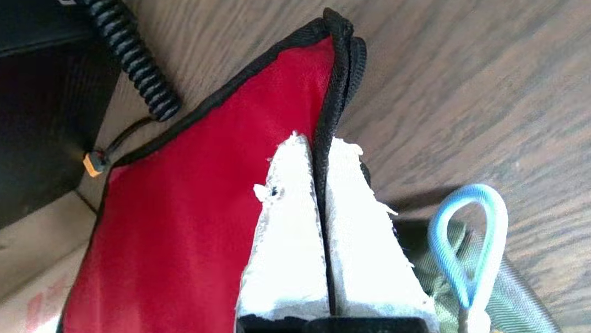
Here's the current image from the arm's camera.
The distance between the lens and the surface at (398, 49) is 18 centimeters.
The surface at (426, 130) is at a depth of 19 centimeters.
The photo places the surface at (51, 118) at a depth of 26 centimeters.
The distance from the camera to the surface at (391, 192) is 22 centimeters.
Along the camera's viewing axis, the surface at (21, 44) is 20 centimeters out.
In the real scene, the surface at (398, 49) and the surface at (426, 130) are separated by 4 centimeters, point to point.
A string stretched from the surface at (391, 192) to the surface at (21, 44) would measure 23 centimeters.
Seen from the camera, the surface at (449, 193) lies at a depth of 20 centimeters.
